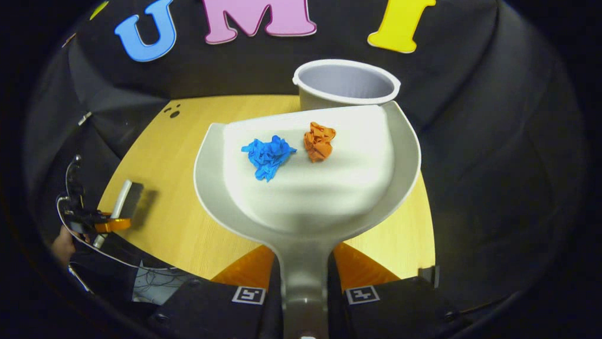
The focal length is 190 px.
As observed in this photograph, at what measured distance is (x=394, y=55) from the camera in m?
0.370

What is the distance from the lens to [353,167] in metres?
0.161

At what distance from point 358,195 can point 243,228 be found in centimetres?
9.5

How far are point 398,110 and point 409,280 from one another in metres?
0.150

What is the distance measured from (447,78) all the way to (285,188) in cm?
61.0

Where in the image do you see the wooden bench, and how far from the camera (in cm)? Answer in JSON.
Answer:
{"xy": [173, 178], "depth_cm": 41.1}

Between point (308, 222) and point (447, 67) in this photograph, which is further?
point (447, 67)

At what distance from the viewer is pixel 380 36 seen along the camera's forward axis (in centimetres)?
32.3

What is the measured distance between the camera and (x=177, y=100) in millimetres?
608

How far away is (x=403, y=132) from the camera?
0.138 m

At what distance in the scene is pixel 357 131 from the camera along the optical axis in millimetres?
168

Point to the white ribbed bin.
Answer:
(344, 86)

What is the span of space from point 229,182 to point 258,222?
0.180 feet

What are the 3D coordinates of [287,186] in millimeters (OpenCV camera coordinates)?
(-12, 17, 169)

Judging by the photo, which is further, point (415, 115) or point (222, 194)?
point (415, 115)

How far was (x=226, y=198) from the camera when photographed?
15.9 cm

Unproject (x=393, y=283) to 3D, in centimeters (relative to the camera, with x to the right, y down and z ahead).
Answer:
(4.4, 6.4, 6.8)

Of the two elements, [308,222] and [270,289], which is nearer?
[270,289]

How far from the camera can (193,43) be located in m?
0.340

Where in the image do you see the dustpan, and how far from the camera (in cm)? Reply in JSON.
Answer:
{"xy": [308, 178], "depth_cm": 16.8}
